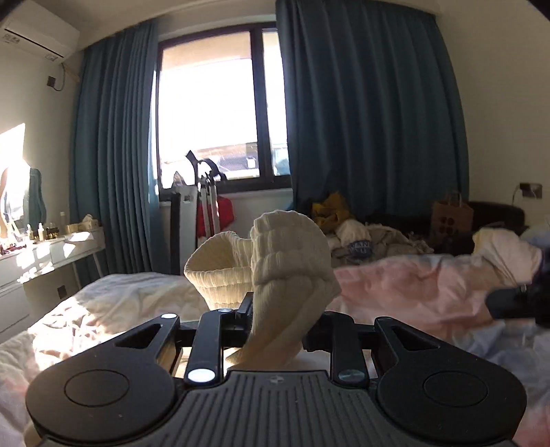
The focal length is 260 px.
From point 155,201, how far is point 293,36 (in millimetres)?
1530

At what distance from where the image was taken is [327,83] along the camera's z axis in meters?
1.44

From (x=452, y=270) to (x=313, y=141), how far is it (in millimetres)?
1190

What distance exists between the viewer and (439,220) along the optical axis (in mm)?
1379

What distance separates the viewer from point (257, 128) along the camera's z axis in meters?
1.71

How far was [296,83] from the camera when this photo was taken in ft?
4.61

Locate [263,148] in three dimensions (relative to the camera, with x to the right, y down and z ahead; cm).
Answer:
(-10.8, -63.7, 172.8)

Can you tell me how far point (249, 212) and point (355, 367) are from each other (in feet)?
5.44

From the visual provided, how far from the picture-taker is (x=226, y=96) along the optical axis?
1.69m

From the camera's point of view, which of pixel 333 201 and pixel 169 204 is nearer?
pixel 333 201

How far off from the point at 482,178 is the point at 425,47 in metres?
1.11

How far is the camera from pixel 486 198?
137.2cm

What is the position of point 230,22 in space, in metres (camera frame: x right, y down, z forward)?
(-0.392, -1.751, 1.501)

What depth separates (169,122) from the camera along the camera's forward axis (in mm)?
1700

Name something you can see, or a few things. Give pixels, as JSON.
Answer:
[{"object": "cream garment", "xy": [292, 254]}]

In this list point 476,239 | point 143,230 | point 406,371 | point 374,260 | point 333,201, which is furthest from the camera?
point 143,230

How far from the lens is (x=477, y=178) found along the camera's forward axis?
4.773 ft

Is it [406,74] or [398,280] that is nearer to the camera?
[398,280]
